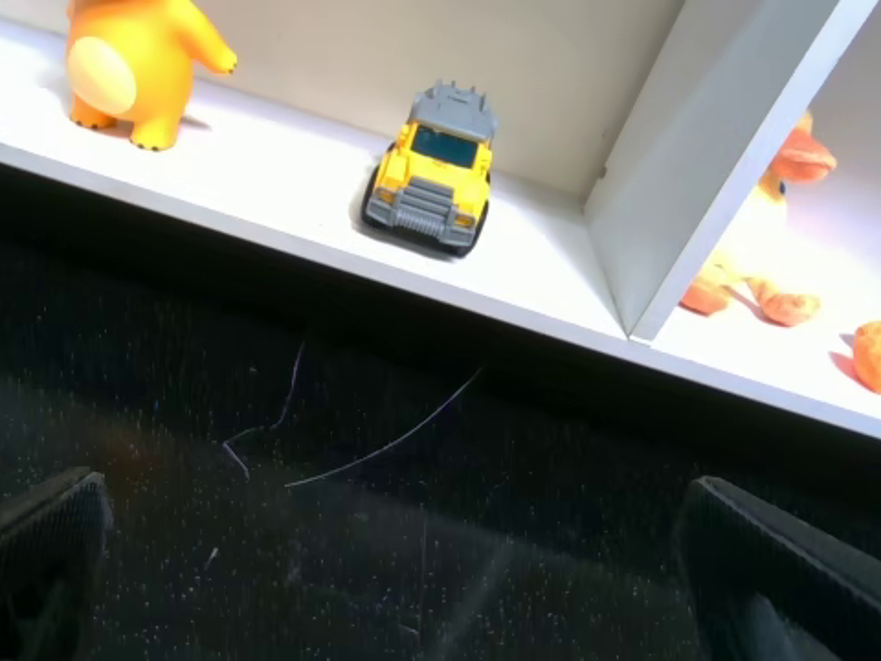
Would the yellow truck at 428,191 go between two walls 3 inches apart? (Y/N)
Y
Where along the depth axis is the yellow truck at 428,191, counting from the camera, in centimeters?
~29.1 centimeters
